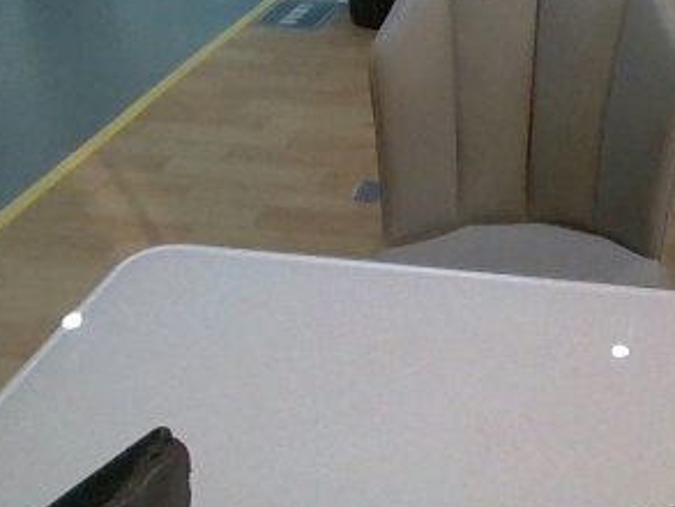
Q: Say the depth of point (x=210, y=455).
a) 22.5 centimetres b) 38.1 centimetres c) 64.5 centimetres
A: c)
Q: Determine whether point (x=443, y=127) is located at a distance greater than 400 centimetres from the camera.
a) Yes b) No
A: b)
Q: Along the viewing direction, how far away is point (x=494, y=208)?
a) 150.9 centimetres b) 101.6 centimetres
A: a)
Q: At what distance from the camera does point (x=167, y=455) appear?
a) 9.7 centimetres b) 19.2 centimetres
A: a)
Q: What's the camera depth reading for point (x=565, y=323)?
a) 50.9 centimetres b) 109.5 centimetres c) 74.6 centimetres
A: c)
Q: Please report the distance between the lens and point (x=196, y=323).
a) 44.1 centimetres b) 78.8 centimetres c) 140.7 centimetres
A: b)
